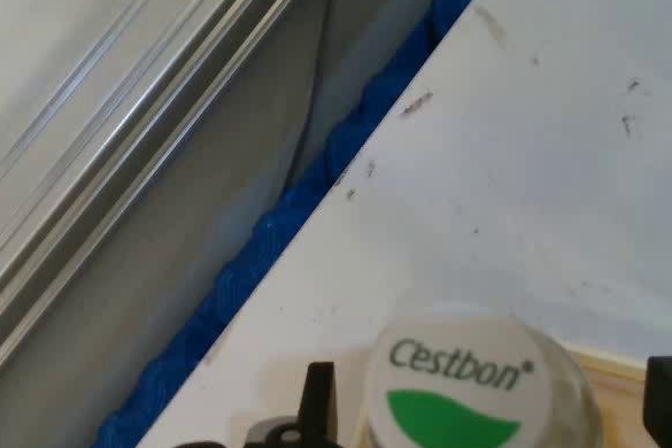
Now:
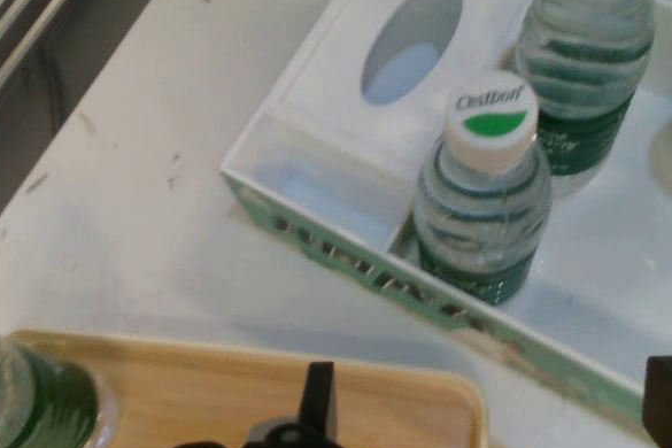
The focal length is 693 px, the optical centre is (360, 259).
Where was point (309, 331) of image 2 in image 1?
out of view
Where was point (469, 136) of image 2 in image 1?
out of view
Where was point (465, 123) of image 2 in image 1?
out of view
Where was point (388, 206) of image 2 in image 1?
out of view
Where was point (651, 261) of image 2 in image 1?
out of view
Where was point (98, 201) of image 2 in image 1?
[508, 139]
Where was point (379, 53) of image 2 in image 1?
out of view
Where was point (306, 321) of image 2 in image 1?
out of view
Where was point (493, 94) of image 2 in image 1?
out of view
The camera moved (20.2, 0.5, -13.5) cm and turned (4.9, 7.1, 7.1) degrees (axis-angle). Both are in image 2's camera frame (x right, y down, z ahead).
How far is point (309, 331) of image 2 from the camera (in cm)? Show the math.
In image 1: out of view, so can't triangulate
Depth ≈ 42.6 cm
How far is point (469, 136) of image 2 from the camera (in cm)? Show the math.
In image 1: out of view, so can't triangulate
Depth ≈ 24.4 cm
